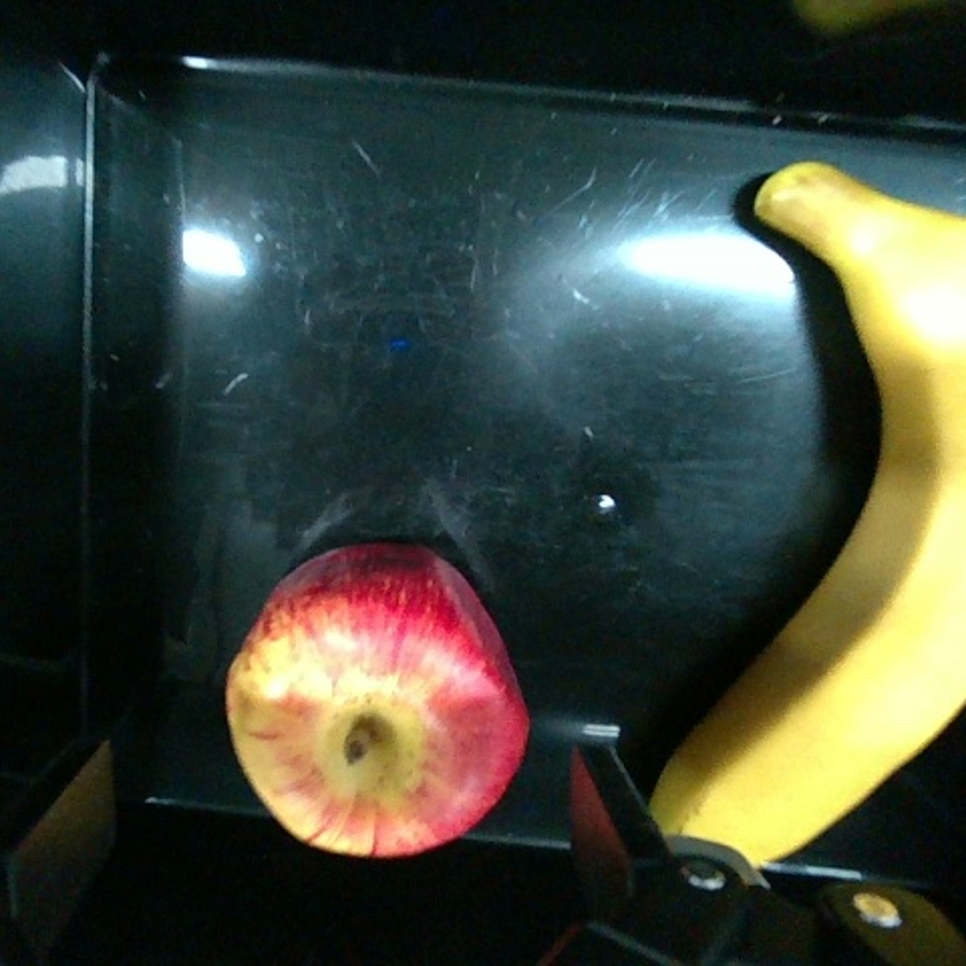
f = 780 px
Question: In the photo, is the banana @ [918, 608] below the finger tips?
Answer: No.

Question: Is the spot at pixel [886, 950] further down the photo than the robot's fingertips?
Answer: Yes.

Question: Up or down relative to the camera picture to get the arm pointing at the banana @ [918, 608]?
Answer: Up.

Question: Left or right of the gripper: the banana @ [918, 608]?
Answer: Right.

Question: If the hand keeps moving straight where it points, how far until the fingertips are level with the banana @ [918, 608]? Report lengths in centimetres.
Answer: 1.9 centimetres.

